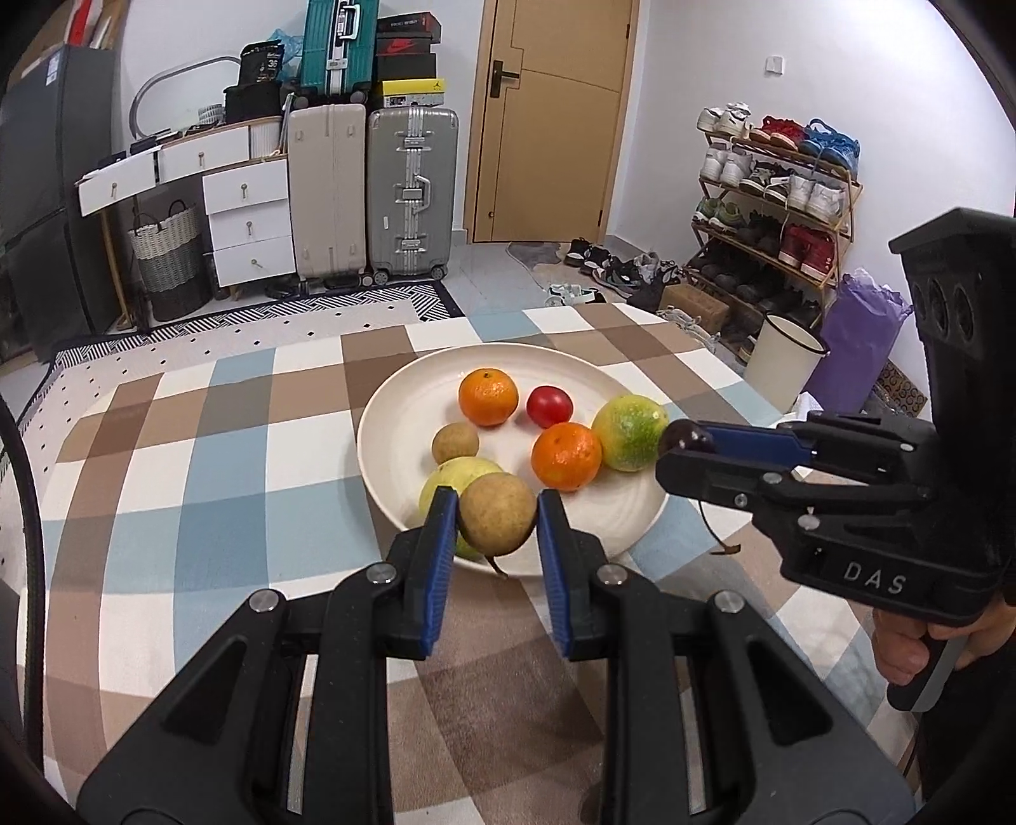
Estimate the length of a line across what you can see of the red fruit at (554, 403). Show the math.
Actual size ~ 3.1 cm
Edge pixels: (527, 413), (570, 398)
Size in pixels = sqrt((570 - 527)**2 + (413 - 398)**2) = 46 px
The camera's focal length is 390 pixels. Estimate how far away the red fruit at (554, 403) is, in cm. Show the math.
Distance from the camera = focal length * actual size / size in pixels = 390 * 3.1 / 46 = 26.3 cm
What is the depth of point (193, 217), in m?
1.104
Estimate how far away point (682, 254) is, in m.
1.838
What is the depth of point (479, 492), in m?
0.113
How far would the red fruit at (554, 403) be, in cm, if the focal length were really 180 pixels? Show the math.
Distance from the camera = focal length * actual size / size in pixels = 180 * 3.1 / 46 = 12.1 cm
